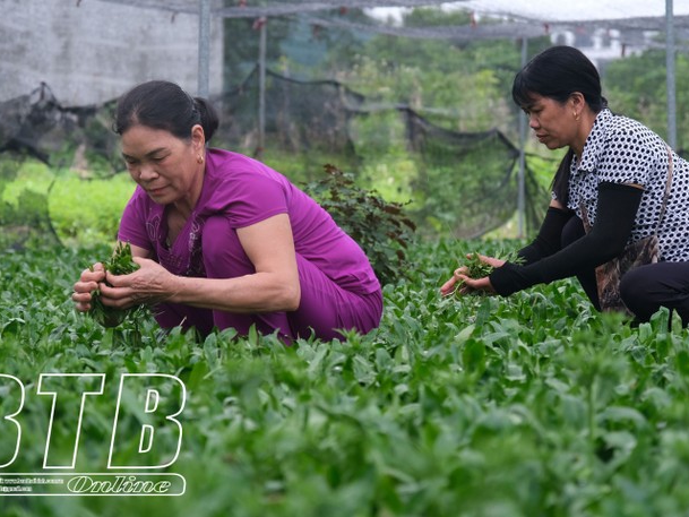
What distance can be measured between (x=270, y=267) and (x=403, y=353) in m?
0.59

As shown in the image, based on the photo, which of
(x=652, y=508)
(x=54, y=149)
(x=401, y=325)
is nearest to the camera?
(x=652, y=508)

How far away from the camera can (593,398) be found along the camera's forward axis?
2.43 m

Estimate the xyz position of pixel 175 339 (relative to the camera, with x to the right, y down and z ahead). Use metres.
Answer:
(-0.52, 0.25, 3.55)

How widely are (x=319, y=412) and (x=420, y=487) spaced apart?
55cm

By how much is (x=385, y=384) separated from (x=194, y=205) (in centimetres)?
132

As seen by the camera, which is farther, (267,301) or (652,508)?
(267,301)

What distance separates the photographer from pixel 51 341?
3784 mm

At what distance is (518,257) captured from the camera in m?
4.76

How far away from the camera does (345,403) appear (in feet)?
8.21

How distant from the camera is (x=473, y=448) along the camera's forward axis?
2.16m

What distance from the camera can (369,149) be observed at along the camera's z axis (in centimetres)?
1247

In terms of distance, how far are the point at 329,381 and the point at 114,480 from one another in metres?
0.88

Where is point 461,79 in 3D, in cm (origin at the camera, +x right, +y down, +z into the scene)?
(186, -285, 1835)

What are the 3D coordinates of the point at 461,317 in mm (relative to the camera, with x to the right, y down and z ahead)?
(460, 232, 4552)

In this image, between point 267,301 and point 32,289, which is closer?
point 267,301

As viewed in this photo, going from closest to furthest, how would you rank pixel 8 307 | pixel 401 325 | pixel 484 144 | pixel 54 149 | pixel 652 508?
pixel 652 508 < pixel 401 325 < pixel 8 307 < pixel 54 149 < pixel 484 144

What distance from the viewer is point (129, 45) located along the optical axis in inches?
477

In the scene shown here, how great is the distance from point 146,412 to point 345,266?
5.59 ft

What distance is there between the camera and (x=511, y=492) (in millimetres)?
1818

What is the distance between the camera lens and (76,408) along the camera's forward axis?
2.57 m

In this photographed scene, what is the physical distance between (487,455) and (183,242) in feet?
7.60

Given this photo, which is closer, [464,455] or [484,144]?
[464,455]
